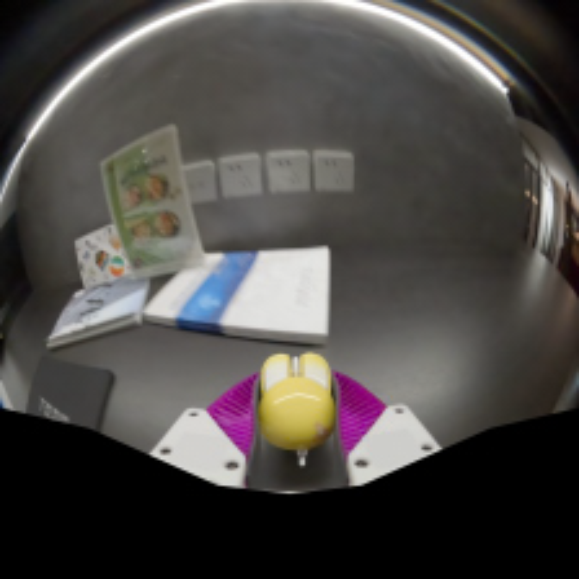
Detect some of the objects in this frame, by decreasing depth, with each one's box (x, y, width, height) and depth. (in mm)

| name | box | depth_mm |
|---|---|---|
| white wall socket | [313, 150, 41, 41] | 444 |
| white wall socket | [266, 150, 44, 44] | 442 |
| white wall socket | [217, 153, 47, 46] | 435 |
| white wall socket | [184, 160, 33, 44] | 426 |
| white blue book | [145, 248, 186, 96] | 347 |

